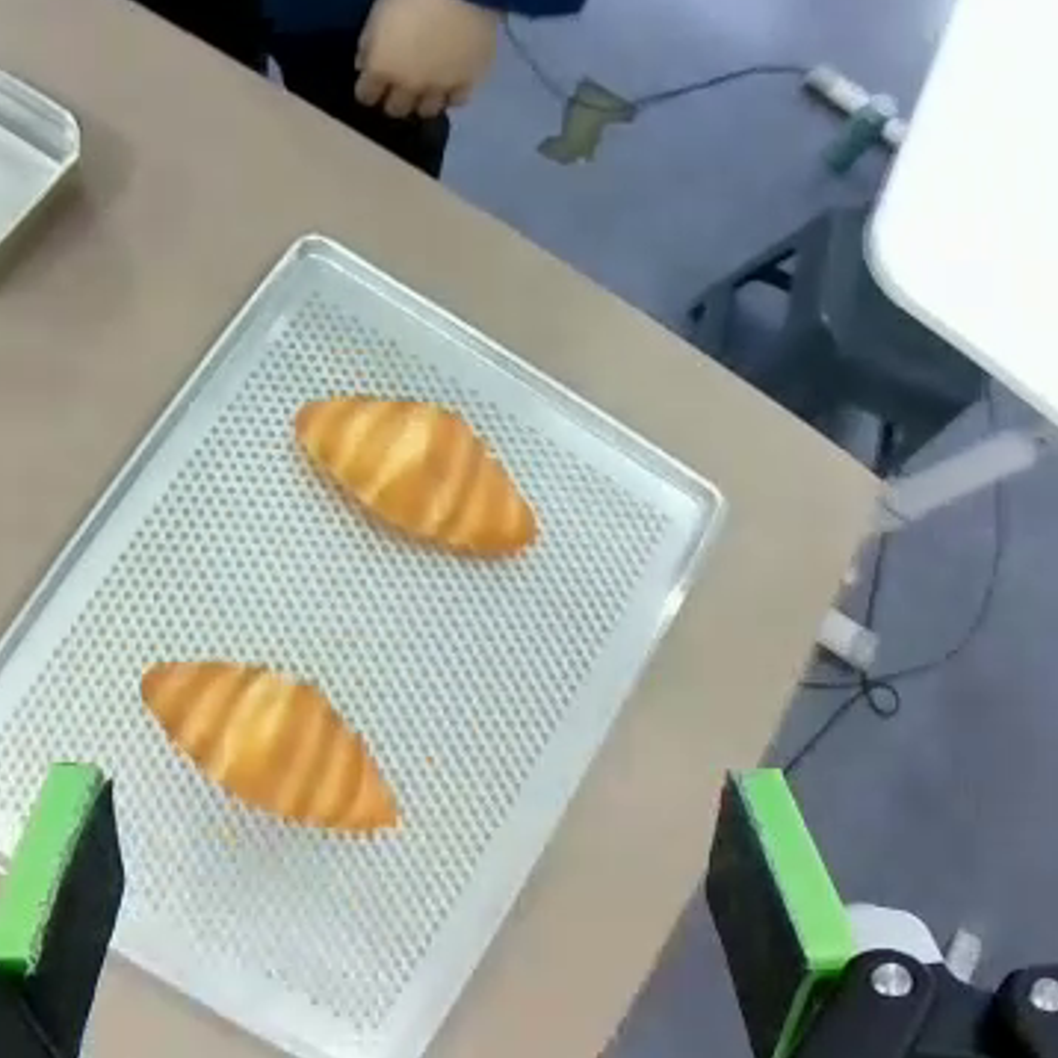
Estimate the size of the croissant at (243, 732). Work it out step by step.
Actual size: about 13.1 cm
Edges: (145, 700), (386, 780)
Apparent size = sqrt((386 - 145)^2 + (780 - 700)^2) = 254 px
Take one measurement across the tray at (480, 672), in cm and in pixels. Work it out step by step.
Actual size: about 31.0 cm
Edges: (92, 510), (562, 812)
Apparent size = sqrt((562 - 92)^2 + (812 - 510)^2) = 559 px
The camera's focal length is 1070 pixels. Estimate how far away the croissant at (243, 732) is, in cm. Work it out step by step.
Distance = focal length * actual size / apparent size = 1070 * 13.1 / 254 = 55.2 cm
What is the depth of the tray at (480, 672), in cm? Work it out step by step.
Distance = focal length * actual size / apparent size = 1070 * 31.0 / 559 = 59.3 cm
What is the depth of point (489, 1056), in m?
0.53
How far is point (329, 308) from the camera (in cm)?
63.6
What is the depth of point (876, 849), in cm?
152.1
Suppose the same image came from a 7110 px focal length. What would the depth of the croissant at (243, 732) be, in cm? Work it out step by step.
Distance = focal length * actual size / apparent size = 7110 * 13.1 / 254 = 366.7 cm
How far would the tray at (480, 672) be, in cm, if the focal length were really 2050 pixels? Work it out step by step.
Distance = focal length * actual size / apparent size = 2050 * 31.0 / 559 = 113.7 cm
